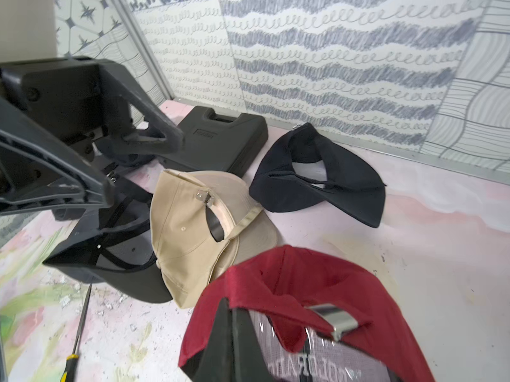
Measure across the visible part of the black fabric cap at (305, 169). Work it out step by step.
True size ≈ 20.7 cm
Endpoints: (261, 162), (381, 181)
Apparent size = √((381 - 261)² + (181 - 162)²) = 121 px
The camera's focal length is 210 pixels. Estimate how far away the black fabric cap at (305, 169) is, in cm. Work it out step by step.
Depth = focal length · true size / apparent size = 210 · 20.7 / 121 = 35.9 cm
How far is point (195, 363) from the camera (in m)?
0.114
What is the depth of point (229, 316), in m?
0.080
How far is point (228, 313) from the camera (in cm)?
8.2
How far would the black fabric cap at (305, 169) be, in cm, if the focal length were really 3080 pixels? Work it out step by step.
Depth = focal length · true size / apparent size = 3080 · 20.7 / 121 = 526.9 cm
